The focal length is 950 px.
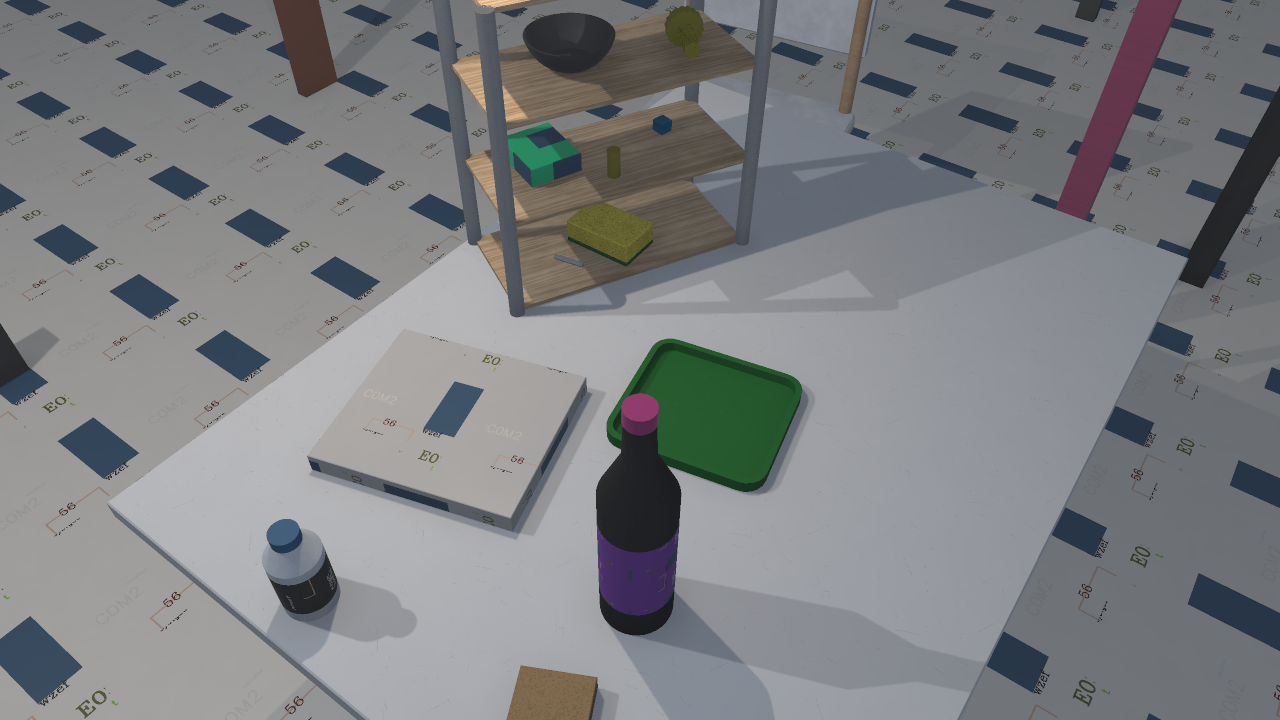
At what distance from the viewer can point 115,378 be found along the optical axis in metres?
2.138

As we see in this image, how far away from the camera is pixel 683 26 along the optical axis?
46.48 inches

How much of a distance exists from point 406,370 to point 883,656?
2.092ft

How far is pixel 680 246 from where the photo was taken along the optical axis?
4.491 ft

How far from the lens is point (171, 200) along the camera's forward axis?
260.5 centimetres

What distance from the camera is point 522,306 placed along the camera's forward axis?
1.261m

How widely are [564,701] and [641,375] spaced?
0.428 metres

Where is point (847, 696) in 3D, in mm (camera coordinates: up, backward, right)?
(-322, -906, 198)

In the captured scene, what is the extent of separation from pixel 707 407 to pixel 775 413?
8.3cm

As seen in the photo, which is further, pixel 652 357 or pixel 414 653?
pixel 652 357

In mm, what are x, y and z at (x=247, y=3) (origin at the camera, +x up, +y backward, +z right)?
(1292, -3436, -1422)

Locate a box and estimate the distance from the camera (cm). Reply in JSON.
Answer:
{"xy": [542, 155], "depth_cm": 123.2}

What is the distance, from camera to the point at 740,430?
1.132 meters

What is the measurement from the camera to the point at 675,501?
82.7cm

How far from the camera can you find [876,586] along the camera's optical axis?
990 mm

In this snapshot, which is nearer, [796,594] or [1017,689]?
[796,594]

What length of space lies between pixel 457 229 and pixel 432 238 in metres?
0.072

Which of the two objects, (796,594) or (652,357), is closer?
(796,594)
